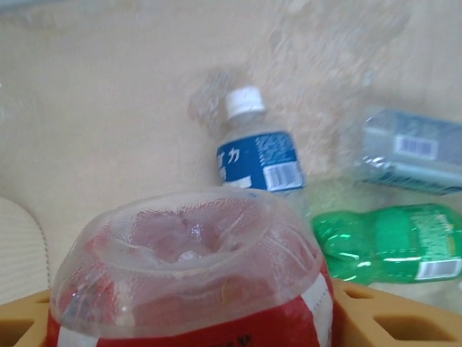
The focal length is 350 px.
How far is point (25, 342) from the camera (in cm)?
6.3
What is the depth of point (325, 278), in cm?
7.2
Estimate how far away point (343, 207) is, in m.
0.315
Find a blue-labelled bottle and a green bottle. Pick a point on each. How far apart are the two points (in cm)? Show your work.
Blue-labelled bottle: pixel (261, 156), depth ≈ 25.7 cm
Green bottle: pixel (390, 241), depth ≈ 25.5 cm
Difference in the image plane ≈ 11.4 cm
Depth difference = 25.7 - 25.5 = 0.2 cm
Total distance = √(difference in the image plane² + depth difference²) = √(11.4² + 0.2²) = 11.4 cm
